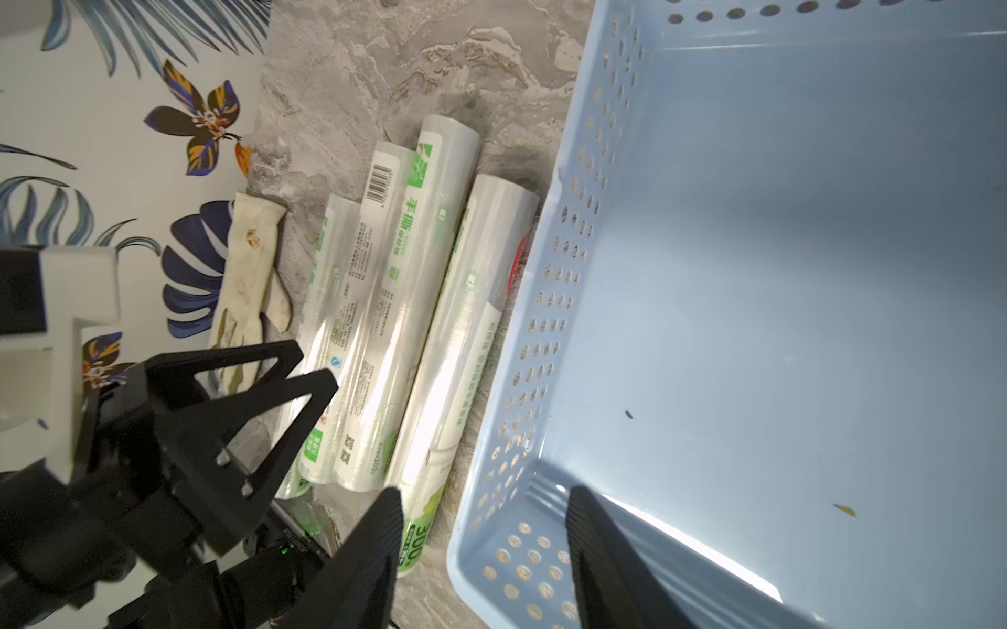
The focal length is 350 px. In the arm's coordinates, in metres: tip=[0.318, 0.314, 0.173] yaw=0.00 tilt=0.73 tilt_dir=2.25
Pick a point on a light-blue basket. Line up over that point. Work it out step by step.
Light-blue basket: pixel (753, 368)
Where the gripper would land: (611, 408)
Gap right in the image ≈ 0.078 m
Gap up in the image ≈ 0.028 m
Image right, in the arm's axes = (cos(yaw), sin(yaw)) = (cos(0.00), sin(0.00)) = (1.000, 0.000)
Image up, in the arm's axes = (-sin(yaw), cos(yaw)) = (0.000, 1.000)
Move = gap right * image right + gap up * image up = 0.078 * (1.000, 0.000) + 0.028 * (0.000, 1.000) = (0.078, 0.028) m
Goal = tip + move = (0.318, 0.314) + (0.078, 0.028) = (0.396, 0.342) m
Distance to move = sqrt(0.078^2 + 0.028^2) = 0.083 m
Lined up before moving (within 0.02 m)? 0.083 >= 0.02, so no
